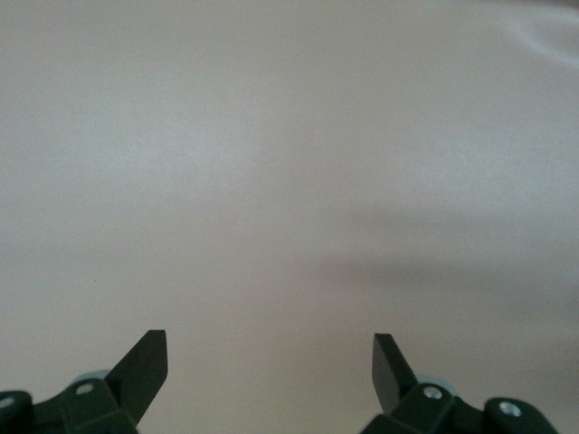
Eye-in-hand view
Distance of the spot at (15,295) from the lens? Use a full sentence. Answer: Seen from the camera, the spot at (15,295) lies at a depth of 59.1 cm.
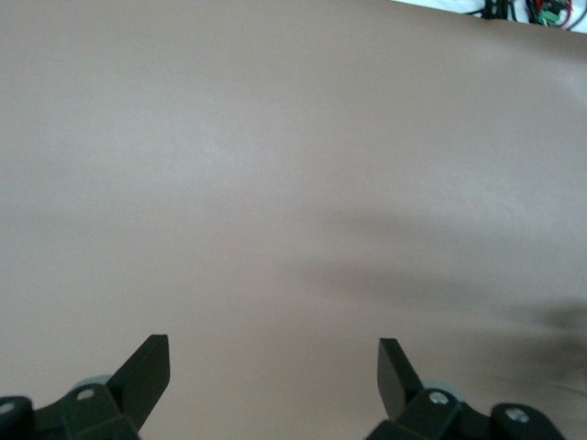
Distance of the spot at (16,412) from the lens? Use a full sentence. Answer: Seen from the camera, the spot at (16,412) lies at a depth of 9.5 cm.
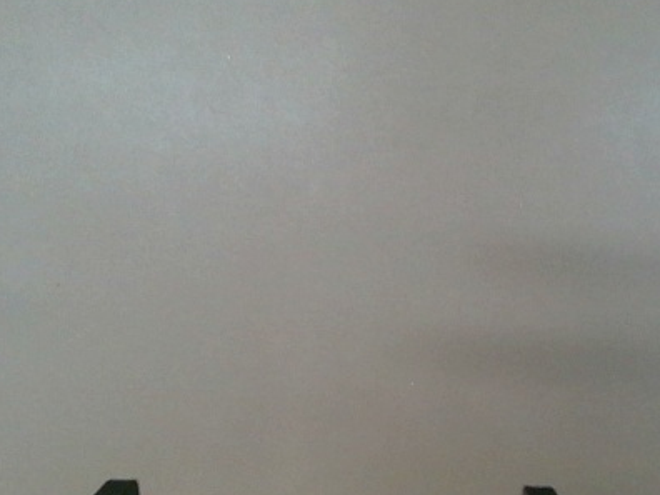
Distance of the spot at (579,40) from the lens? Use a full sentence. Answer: Seen from the camera, the spot at (579,40) lies at a depth of 56.5 cm.
